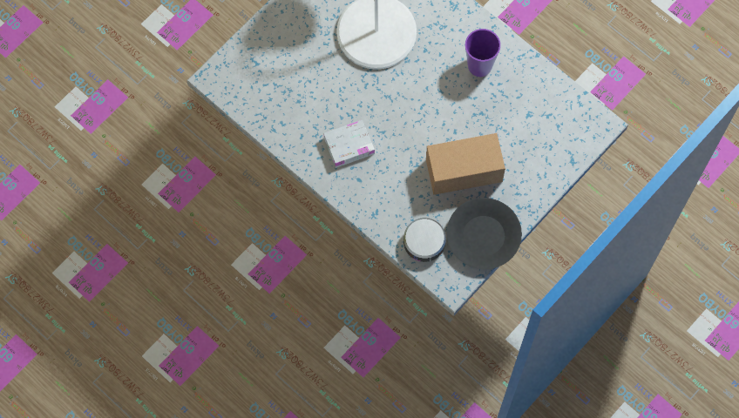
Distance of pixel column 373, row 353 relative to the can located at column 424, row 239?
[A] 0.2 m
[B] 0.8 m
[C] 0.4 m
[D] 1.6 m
B
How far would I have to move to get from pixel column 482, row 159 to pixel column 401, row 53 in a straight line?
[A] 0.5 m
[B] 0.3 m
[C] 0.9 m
B
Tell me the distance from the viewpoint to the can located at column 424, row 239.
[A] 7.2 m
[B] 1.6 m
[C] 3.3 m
C
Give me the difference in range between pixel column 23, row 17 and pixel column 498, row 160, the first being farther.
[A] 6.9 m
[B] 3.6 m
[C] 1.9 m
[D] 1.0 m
D
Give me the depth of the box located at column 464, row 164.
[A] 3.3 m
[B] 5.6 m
A
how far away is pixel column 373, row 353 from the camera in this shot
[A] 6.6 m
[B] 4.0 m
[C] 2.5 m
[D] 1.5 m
B
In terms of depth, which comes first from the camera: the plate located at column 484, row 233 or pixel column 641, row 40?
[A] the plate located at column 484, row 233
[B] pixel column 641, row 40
A
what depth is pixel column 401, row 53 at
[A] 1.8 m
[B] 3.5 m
B
